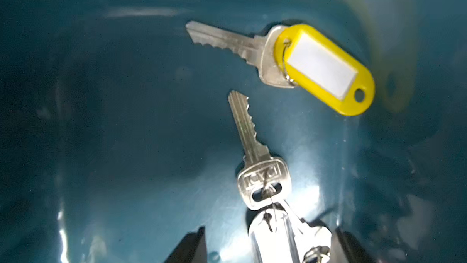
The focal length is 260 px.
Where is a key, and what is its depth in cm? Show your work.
Pixel: (263, 180)
Edges: (229, 93), (272, 202)
Size in pixels = √((272 - 229)² + (202 - 93)²) = 117 px
True size ≈ 5.2 cm
Depth = focal length × true size / size in pixels = 260 × 5.2 / 117 = 11.6 cm
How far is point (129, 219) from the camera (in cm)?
11.8
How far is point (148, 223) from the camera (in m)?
0.120
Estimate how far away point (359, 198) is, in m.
0.127
